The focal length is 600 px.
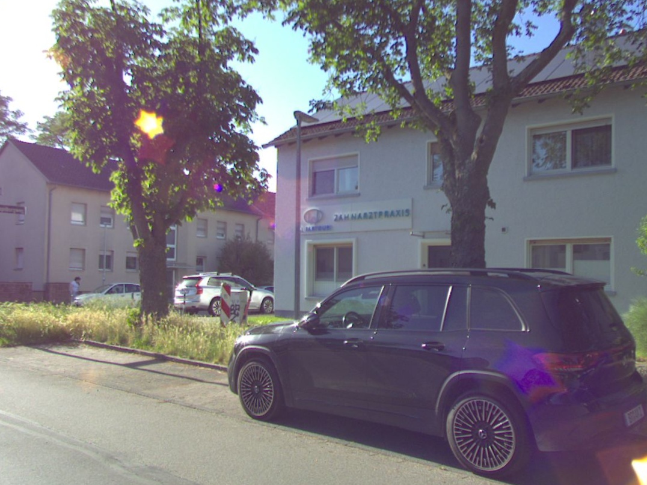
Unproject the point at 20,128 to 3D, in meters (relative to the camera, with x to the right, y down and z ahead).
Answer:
(-24.13, -8.82, 48.19)

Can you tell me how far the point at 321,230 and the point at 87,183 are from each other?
24.0 metres

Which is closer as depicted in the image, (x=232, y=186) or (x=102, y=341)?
(x=102, y=341)

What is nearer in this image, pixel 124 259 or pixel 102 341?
pixel 102 341

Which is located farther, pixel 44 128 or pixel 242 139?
pixel 44 128

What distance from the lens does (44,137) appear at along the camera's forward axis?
55796mm

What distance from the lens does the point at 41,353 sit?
12456 millimetres

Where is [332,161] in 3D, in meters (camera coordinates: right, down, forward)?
(0.28, -2.63, 20.19)

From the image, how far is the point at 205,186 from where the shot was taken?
13.9 meters

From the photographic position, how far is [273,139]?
21959 mm

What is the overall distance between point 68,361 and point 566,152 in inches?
496

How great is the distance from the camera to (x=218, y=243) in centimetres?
4690

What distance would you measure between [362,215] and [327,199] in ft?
4.82

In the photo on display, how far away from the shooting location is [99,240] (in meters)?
38.7

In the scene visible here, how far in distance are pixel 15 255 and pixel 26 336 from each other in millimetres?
27224

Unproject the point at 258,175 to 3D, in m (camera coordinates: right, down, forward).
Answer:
(-1.72, -1.71, 15.88)

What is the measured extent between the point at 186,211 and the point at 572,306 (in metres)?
11.1

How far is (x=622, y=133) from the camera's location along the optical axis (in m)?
14.5

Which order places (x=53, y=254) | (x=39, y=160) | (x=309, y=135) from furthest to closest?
(x=39, y=160)
(x=53, y=254)
(x=309, y=135)

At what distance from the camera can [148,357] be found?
11576mm

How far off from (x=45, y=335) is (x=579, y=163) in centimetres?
1366

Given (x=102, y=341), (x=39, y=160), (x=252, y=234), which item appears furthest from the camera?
(x=252, y=234)

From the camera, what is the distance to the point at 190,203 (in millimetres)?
14467
